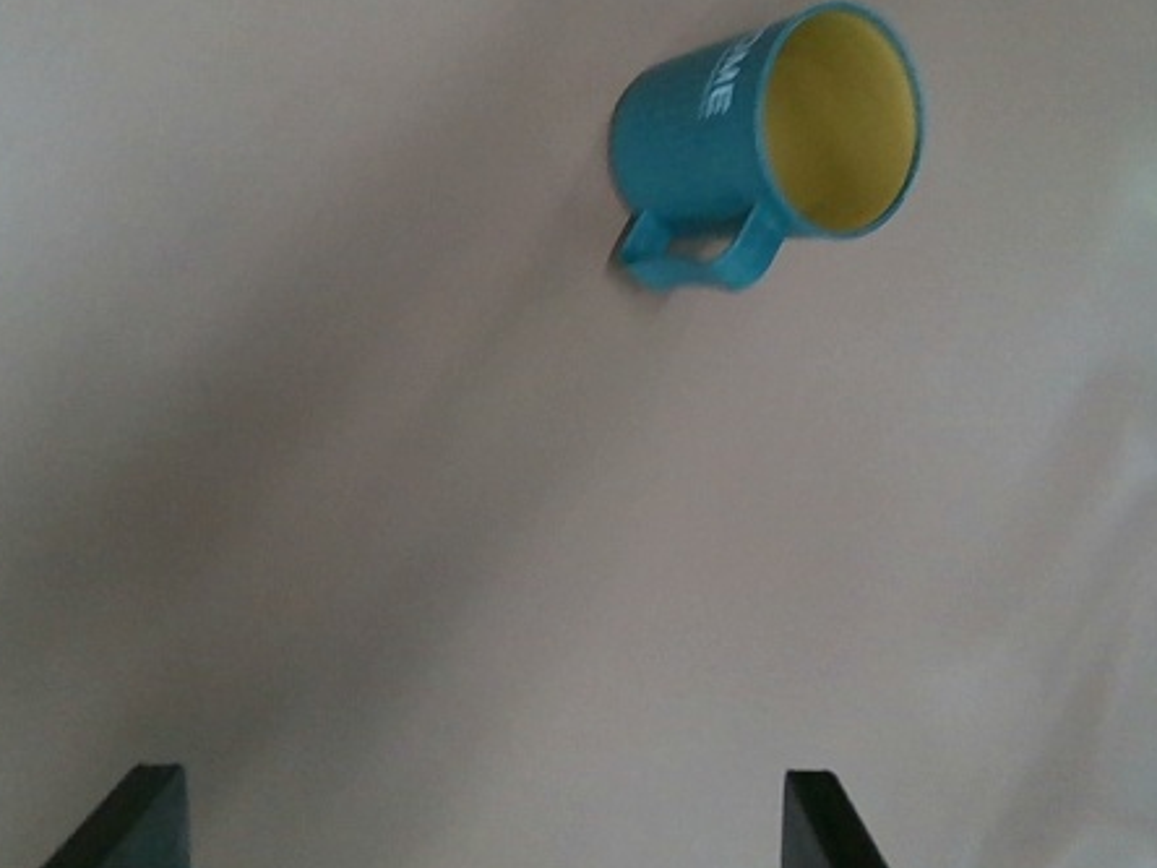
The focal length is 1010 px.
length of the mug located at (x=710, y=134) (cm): 11.7
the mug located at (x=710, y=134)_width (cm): 7.4
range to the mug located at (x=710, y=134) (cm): 35.1
